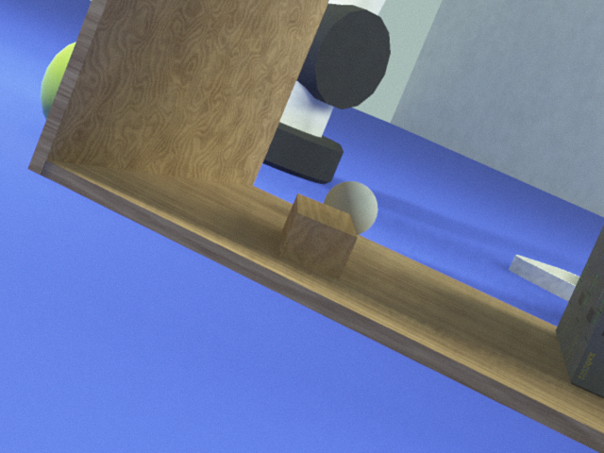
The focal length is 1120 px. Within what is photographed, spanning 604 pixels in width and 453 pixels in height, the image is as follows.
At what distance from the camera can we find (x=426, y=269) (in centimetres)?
61.1

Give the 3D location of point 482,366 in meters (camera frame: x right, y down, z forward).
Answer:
(0.066, 0.051, 0.408)

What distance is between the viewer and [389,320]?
1.382 ft

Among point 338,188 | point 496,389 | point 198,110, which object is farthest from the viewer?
point 338,188

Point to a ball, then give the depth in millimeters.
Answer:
(354, 204), 592 millimeters

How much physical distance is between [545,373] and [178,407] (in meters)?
0.233

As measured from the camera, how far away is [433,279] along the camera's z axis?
0.582m

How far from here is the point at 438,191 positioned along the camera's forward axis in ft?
5.035

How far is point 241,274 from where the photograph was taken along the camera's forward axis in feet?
1.400

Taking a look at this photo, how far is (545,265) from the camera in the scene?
89.6 cm

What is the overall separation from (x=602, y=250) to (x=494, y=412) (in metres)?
0.179

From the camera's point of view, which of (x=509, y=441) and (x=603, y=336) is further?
(x=603, y=336)

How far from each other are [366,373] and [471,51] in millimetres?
5468

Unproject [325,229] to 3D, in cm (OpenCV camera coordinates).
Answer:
(0.9, 0.1, 45.9)

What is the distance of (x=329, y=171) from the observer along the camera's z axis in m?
0.920

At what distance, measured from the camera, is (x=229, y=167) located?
62.2cm

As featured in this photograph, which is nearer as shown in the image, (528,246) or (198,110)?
(198,110)

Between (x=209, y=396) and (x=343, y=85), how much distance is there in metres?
0.655
